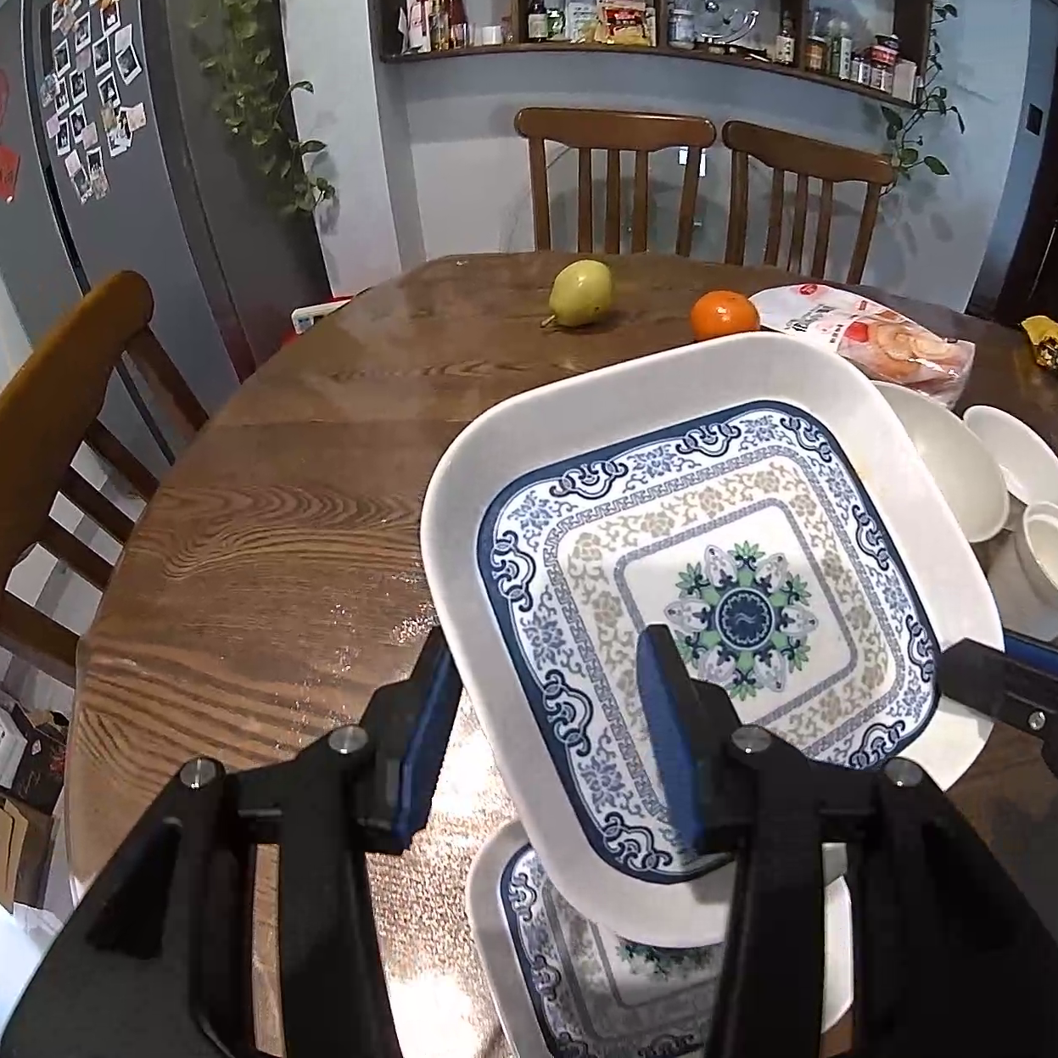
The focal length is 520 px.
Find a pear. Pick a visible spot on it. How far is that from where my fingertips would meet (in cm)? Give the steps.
Where the fingertips would meet: at (556, 645), depth: about 13.1 cm
Pear: at (580, 293), depth: about 42.3 cm
Forward = object depth - fingertip depth = 42.3 - 13.1 = 29.2 cm
Right of the fingertips: about 2.0 cm
Down from the fingertips: about -22.1 cm
Distance = sqrt(forward^2 + right^2 + down^2) = sqrt(29.2^2 + 2.0^2 + (-22.1)^2) = 36.7 cm
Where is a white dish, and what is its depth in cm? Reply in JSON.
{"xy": [641, 485], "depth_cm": 14.5}
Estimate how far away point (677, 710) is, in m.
0.088
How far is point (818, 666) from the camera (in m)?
0.126
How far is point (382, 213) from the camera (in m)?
1.126
